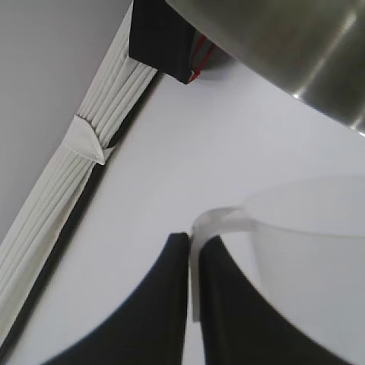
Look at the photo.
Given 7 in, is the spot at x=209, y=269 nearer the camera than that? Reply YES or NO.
YES
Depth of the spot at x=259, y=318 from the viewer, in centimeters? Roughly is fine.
8 cm
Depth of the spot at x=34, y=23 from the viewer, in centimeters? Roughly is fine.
89 cm
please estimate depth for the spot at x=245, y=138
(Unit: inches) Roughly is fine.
29 in
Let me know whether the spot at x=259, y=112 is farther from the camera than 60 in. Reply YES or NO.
NO
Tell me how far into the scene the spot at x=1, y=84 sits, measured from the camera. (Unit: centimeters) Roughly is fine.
91 cm
